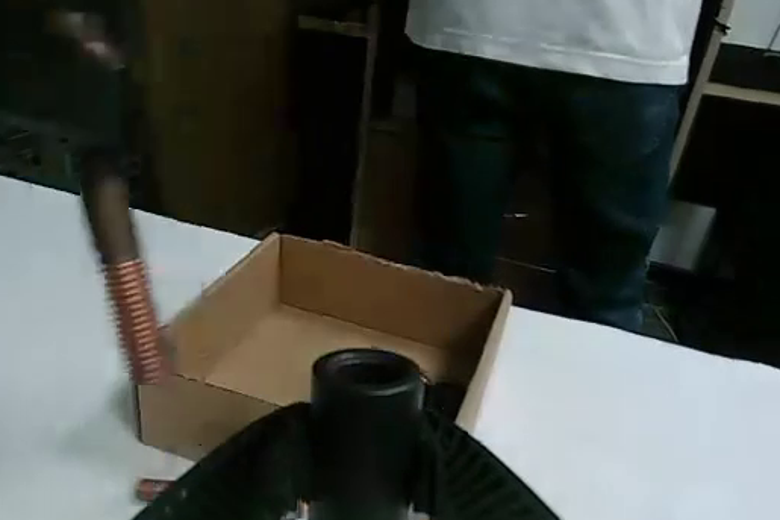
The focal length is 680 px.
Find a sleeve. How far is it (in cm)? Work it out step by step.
Location: (364, 484)
Edges: (311, 459), (420, 465)
Apparent size = sqrt((420 - 311)^2 + (465 - 459)^2) = 109 px
Physical size: about 2.1 cm
Depth = focal length * physical size / apparent size = 680 * 2.1 / 109 = 13.1 cm
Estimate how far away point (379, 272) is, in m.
0.451
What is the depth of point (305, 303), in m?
0.473
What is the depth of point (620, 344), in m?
0.483
